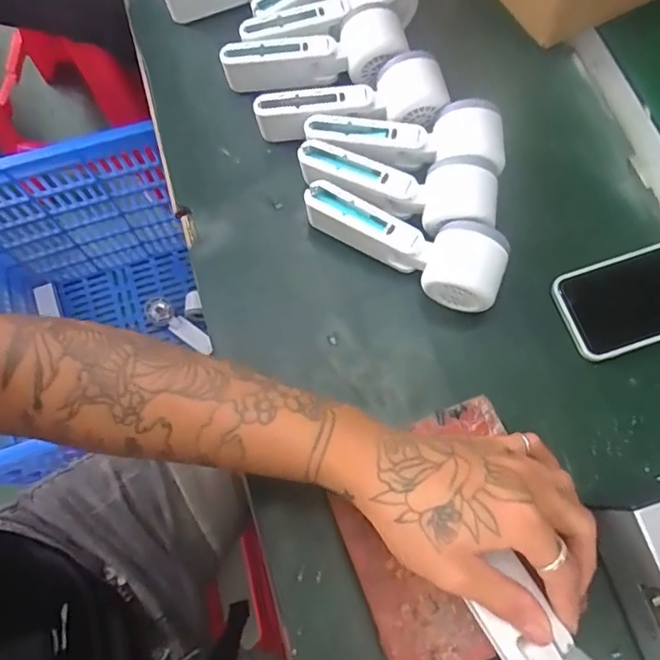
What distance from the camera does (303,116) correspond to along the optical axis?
1.488 ft

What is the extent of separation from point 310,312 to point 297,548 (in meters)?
0.195

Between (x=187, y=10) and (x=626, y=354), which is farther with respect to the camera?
(x=187, y=10)

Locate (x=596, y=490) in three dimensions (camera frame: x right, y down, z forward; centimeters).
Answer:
(19.8, 11.9, 40.4)

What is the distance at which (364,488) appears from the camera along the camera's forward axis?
0.304 meters

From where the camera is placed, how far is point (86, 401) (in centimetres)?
31.9

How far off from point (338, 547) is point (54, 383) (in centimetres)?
21.5

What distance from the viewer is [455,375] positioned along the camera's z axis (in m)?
0.458

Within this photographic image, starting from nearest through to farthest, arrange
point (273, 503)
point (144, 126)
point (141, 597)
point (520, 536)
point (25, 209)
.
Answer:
point (520, 536)
point (273, 503)
point (141, 597)
point (144, 126)
point (25, 209)

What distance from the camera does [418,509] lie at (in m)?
0.295

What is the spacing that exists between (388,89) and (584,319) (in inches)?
10.05

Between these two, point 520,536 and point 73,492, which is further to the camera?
point 73,492

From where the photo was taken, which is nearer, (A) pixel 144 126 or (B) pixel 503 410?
(B) pixel 503 410

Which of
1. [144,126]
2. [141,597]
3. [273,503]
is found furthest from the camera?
[144,126]

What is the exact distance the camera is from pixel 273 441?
0.314 meters

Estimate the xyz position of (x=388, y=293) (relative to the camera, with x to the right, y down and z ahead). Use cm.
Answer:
(5.1, -3.2, 46.5)

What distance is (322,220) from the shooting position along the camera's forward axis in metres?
0.437

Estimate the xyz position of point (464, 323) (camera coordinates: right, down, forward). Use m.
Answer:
(0.113, -0.006, 0.452)

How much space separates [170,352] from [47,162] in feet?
2.343

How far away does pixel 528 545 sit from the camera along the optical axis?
29.3cm

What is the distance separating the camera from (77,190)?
97.8 cm

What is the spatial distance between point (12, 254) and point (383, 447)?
40.04 inches

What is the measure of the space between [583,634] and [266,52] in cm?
52.4
